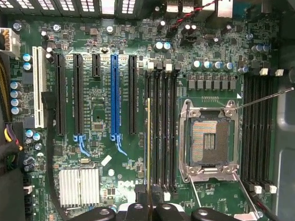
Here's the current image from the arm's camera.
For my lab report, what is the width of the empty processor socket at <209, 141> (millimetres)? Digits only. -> 76
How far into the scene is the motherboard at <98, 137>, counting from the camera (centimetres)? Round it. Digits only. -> 24
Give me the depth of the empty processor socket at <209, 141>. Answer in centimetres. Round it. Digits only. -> 26
